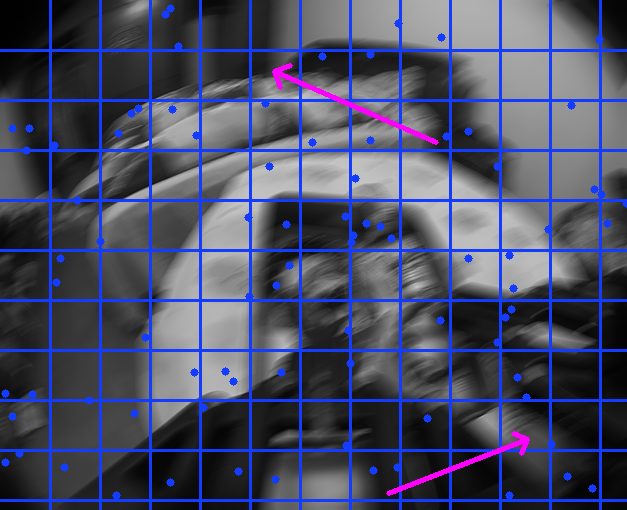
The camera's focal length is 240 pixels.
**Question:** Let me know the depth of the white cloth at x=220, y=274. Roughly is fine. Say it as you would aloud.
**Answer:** twenty centimetres

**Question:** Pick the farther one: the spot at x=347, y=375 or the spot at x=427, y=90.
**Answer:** the spot at x=427, y=90

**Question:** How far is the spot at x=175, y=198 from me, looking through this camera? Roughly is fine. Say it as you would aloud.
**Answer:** sixty-one centimetres

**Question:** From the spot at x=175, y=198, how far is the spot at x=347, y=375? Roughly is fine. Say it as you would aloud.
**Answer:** seventy-three centimetres

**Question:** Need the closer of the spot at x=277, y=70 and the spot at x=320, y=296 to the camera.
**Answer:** the spot at x=320, y=296

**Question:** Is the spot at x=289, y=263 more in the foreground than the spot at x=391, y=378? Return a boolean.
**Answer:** false

